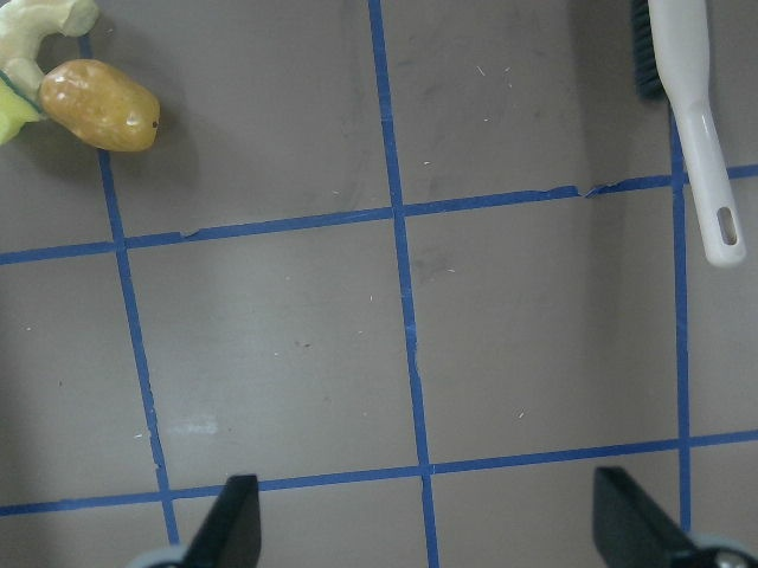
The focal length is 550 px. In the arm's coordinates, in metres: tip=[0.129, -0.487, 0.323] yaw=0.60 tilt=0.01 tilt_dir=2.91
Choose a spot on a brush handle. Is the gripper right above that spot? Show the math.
Brush handle: pixel (678, 20)
Going straight down, the gripper lands at: (402, 316)
Error right in the picture: about 0.201 m
Error up in the picture: about 0.220 m
Picture right, in the arm's axes = (cos(yaw), sin(yaw)) = (cos(0.60), sin(0.60)) = (0.825, 0.565)
Picture up, in the arm's axes = (-sin(yaw), cos(yaw)) = (-0.565, 0.825)
Move = error right * picture right + error up * picture up = 0.201 * (0.825, 0.565) + 0.220 * (-0.565, 0.825) = (0.042, 0.295) m
New position = tip + move = (0.129, -0.487) + (0.042, 0.295) = (0.171, -0.192) m
Distance to move = sqrt(0.042^2 + 0.295^2) = 0.298 m
Lined up (within 0.02 m)? 0.298 >= 0.02, so no
